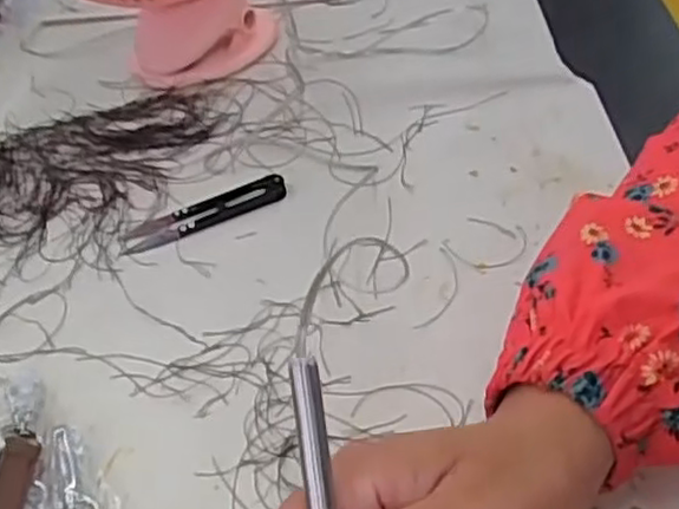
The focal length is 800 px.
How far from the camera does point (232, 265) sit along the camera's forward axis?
44.5 cm

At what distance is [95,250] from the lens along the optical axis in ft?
1.515

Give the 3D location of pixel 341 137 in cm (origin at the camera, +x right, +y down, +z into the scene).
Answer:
(0.1, -7.4, 51.5)

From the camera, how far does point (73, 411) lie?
0.381 metres

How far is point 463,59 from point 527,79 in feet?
0.152

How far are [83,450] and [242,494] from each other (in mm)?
76

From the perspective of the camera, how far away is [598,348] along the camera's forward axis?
0.294 metres

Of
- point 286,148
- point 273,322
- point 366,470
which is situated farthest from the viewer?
point 286,148

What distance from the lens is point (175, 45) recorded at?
1.956 ft

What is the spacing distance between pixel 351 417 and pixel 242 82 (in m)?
0.276

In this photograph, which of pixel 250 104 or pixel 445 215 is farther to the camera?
pixel 250 104

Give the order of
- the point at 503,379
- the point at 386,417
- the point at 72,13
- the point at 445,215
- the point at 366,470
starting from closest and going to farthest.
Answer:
the point at 366,470 < the point at 503,379 < the point at 386,417 < the point at 445,215 < the point at 72,13

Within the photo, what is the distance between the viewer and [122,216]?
0.480 m

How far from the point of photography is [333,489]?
0.235 m

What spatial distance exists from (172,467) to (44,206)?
20.7cm

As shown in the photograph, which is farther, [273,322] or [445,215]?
[445,215]

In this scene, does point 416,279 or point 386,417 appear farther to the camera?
point 416,279

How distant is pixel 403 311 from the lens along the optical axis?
41.0 centimetres

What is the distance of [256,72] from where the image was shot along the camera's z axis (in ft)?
1.846

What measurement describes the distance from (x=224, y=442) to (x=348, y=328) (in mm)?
85

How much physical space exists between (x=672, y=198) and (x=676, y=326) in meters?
0.080

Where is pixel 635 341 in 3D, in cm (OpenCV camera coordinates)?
(10.7, 3.2, 29.3)

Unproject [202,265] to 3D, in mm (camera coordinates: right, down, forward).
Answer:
(-76, 6, 445)
